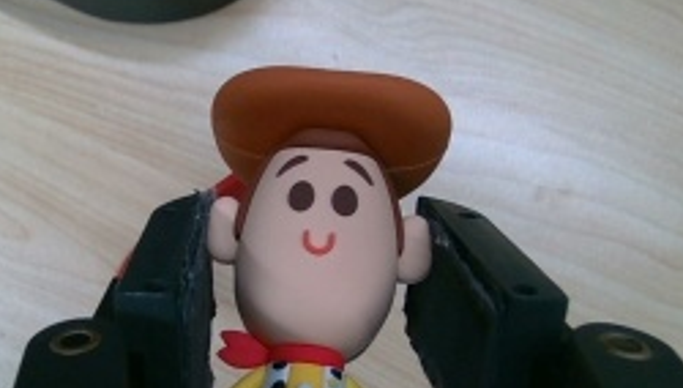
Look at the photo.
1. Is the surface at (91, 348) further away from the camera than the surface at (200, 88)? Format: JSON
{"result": false}
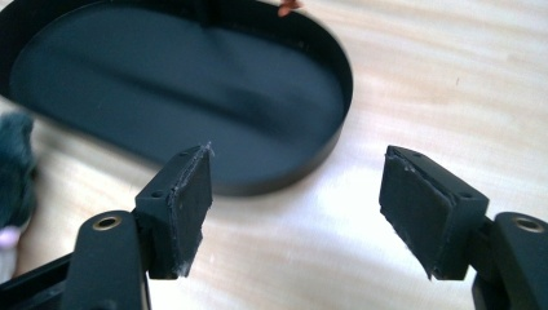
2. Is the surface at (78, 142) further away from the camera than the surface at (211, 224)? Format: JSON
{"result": true}
